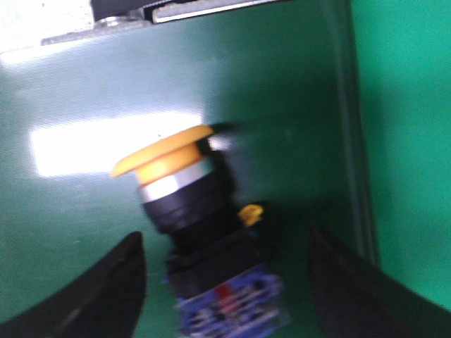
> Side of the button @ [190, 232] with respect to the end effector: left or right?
left
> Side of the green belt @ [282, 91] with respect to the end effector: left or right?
right
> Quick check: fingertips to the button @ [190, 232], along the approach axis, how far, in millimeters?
about 14mm
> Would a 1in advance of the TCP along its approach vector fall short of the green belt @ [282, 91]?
yes
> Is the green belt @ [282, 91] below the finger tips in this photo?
no
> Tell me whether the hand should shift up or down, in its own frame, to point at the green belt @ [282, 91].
up
